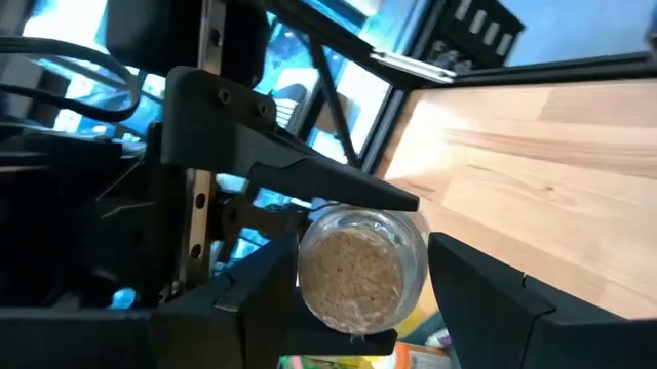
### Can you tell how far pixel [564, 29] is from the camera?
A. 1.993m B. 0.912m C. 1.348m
C

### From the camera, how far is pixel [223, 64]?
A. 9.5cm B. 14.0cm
B

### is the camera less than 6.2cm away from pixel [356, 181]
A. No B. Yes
A

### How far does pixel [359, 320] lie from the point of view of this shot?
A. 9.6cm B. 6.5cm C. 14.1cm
A

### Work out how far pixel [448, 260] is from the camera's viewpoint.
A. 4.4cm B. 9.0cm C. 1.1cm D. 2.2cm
B

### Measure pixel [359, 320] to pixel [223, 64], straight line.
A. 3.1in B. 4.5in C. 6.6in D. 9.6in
B

